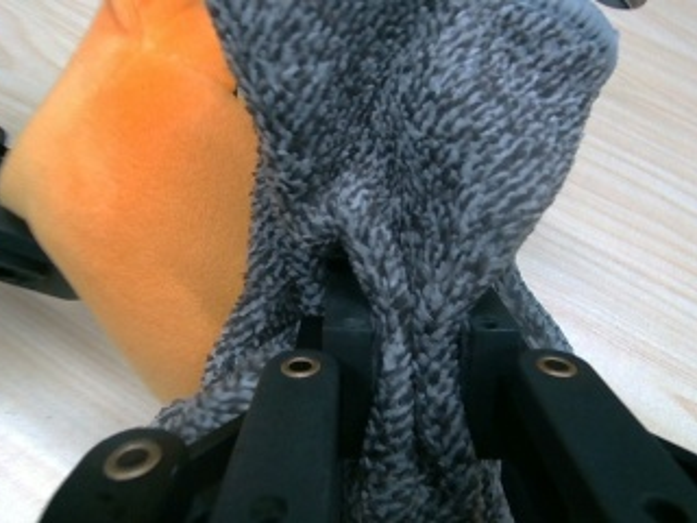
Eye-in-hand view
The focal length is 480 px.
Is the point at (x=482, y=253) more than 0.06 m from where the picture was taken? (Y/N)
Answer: Y
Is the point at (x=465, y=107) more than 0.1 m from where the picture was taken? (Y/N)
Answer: N
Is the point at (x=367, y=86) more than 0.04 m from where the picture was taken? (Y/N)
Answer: Y
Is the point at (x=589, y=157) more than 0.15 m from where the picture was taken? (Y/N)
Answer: Y
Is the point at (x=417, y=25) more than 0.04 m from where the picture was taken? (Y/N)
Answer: Y
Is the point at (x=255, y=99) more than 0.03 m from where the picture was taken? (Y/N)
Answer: Y
